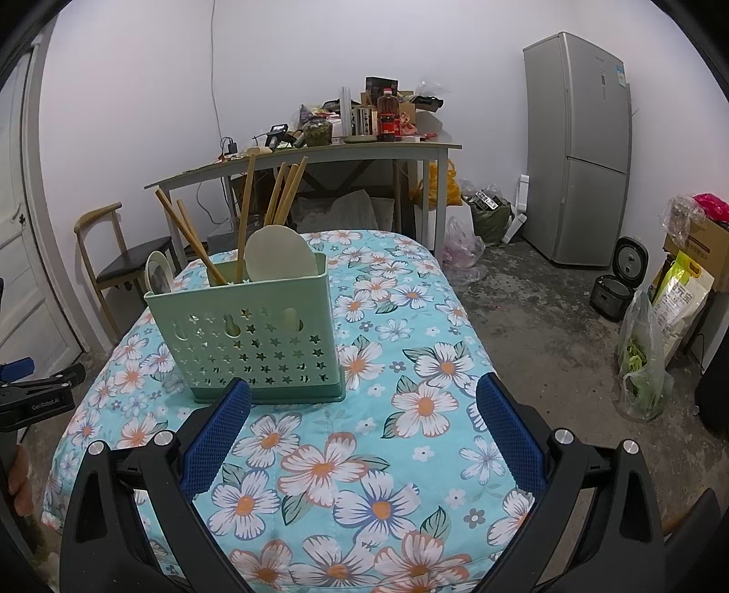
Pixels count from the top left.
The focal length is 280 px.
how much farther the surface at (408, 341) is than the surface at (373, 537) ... 184 mm
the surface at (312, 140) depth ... 1051 mm
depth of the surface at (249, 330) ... 237 mm
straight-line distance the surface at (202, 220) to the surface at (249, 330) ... 2078 mm
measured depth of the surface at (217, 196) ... 1822 mm
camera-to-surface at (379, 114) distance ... 1090 mm
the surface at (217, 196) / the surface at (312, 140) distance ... 1173 mm
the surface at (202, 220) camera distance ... 1859 mm
